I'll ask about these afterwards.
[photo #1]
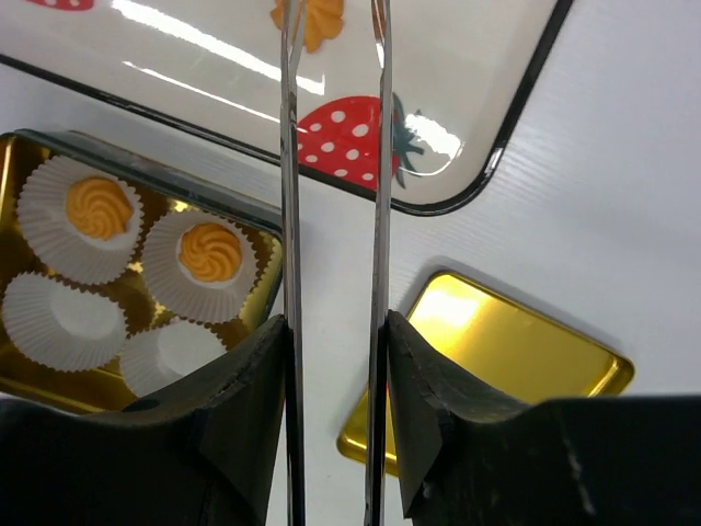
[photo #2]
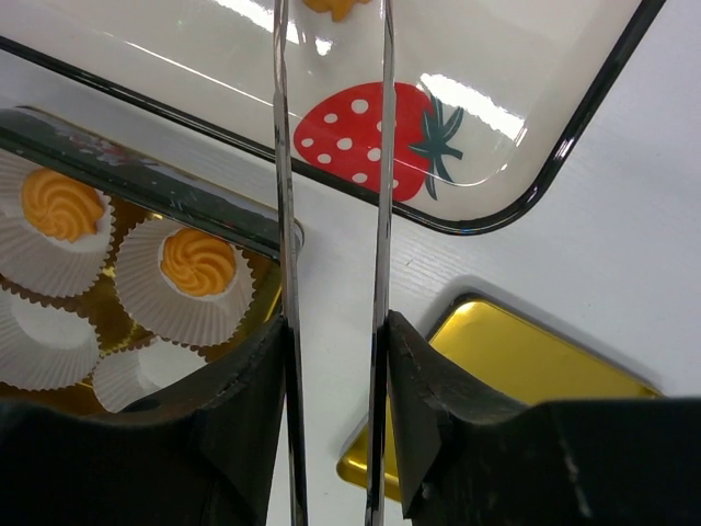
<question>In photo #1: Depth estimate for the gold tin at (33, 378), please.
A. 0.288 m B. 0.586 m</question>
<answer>A</answer>
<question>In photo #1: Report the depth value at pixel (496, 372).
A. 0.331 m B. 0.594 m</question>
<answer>A</answer>
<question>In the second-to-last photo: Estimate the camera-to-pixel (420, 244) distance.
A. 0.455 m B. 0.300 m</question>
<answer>B</answer>
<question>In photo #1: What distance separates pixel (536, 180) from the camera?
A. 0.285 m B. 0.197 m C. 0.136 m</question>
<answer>A</answer>
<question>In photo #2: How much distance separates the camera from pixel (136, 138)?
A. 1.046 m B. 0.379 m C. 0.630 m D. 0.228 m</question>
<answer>D</answer>
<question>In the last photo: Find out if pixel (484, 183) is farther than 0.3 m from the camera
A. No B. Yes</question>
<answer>A</answer>
